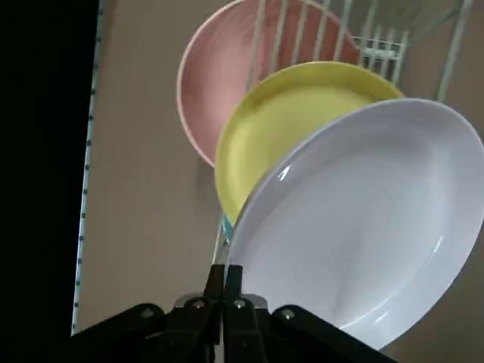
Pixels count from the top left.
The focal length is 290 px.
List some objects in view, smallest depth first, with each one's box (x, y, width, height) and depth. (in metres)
- yellow plate: [215, 62, 188, 163], 0.281 m
- pink plate: [176, 0, 182, 166], 0.373 m
- white wire dish rack: [213, 0, 260, 262], 0.413 m

